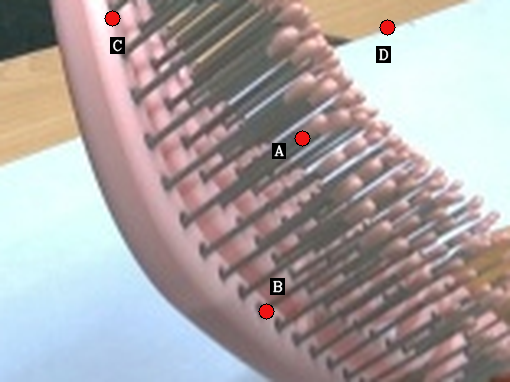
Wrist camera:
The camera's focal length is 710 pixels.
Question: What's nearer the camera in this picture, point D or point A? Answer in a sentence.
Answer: Between point D and point A, the one more in the foreground is point A.

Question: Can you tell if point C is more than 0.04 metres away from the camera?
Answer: yes

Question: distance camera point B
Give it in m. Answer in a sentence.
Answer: The image puts point B at a depth of 0.094 metres.

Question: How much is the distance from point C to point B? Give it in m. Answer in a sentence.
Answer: As the crow flies, point C to point B is 0.042 metres.

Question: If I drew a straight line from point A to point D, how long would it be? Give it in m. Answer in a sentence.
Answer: Taking depth into account, point A and point D are 0.403 metres apart.

